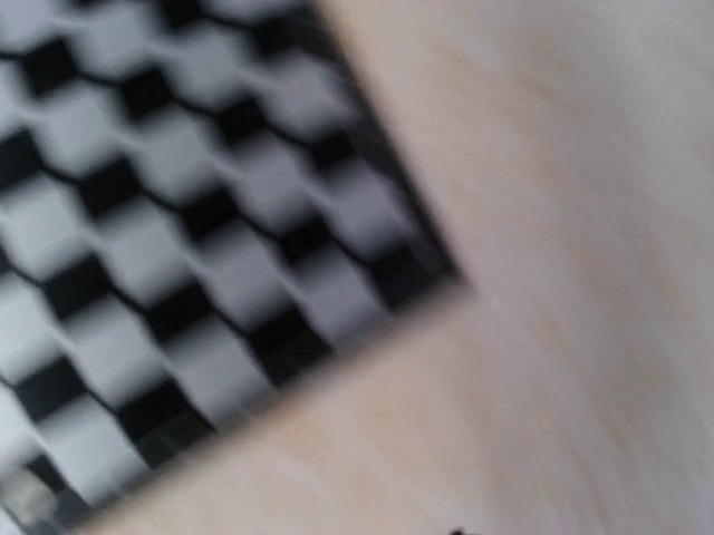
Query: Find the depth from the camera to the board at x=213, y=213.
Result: It's about 24.5 cm away.
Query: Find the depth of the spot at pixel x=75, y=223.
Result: It's about 22.6 cm away.
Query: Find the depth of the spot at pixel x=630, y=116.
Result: It's about 34.5 cm away.
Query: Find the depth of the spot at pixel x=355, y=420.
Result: It's about 28.0 cm away.
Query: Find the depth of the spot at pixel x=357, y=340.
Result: It's about 26.5 cm away.
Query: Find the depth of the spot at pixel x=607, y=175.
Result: It's about 33.6 cm away.
